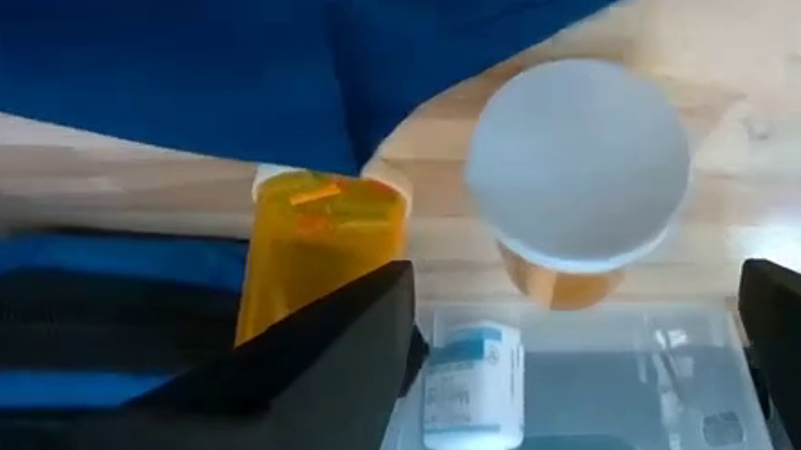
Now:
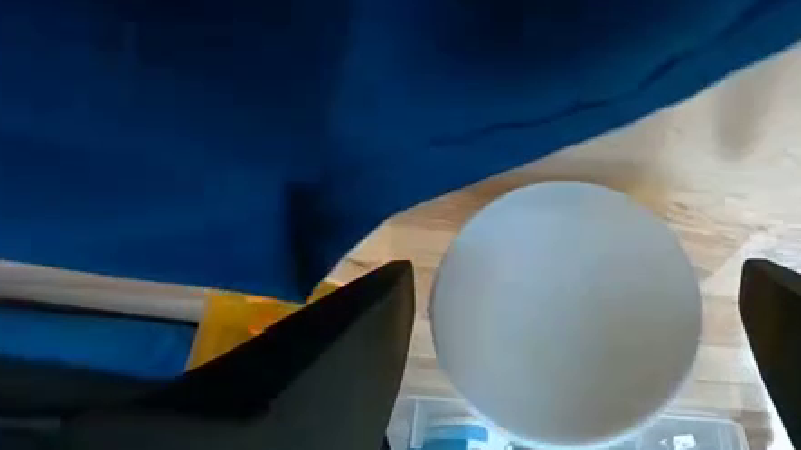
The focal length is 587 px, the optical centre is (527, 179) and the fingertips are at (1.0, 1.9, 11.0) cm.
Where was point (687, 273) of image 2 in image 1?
[682, 151]
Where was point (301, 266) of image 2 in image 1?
[353, 147]
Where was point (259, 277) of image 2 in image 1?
[321, 157]
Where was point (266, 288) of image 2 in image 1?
[327, 165]
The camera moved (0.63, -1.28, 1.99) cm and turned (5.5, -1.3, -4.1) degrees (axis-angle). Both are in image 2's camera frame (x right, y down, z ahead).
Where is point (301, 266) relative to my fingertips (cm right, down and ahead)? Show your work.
Same point in image 1: (353, 147)
Lens distortion: small
Corrected for the turn = (353, 147) rotated by (-5.5, 1.3, 4.1) degrees = (368, 192)
Disparity in y = 192 - 266 = -74 px
Pixels from centre = 192 - 179 = 13 px
Depth = (focal length * move down - pixels from centre * move ahead) / disparity = (587 * (-1.28) - 13 * 1.99) / (-74) = (-751.36 - 25.87) / (-74) = -777.23 / (-74) = 10.5 cm
Right of the camera = (x - centre x) * depth / focal length = (301 - 527) * 10.5 / 587 = -4.0 cm
Down from the camera = (y - centre y) * depth / focal length = (266 - 179) * 10.5 / 587 = 1.6 cm
Offset = (right, down, depth) - fingertips = (-4.0, 1.6, 10.5) - (1.0, 1.9, 11.0) = (-5.0, -0.3, -0.5) cm
Between the fingers? no
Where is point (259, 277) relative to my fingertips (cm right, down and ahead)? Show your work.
Same point in image 1: (321, 157)
Lens distortion: small
Corrected for the turn = (321, 157) rotated by (-5.5, 1.3, 4.1) degrees = (336, 199)
Disparity in y = 199 - 277 = -78 px
Pixels from centre = 199 - 179 = 20 px
Depth = (focal length * move down - pixels from centre * move ahead) / disparity = (587 * (-1.28) - 20 * 1.99) / (-78) = (-751.36 - 39.8) / (-78) = -791.16 / (-78) = 10.1 cm
Right of the camera = (x - centre x) * depth / focal length = (259 - 527) * 10.1 / 587 = -4.6 cm
Down from the camera = (y - centre y) * depth / focal length = (277 - 179) * 10.1 / 587 = 1.7 cm
Offset = (right, down, depth) - fingertips = (-4.6, 1.7, 10.1) - (1.0, 1.9, 11.0) = (-5.6, -0.2, -0.9) cm
Between the fingers? no
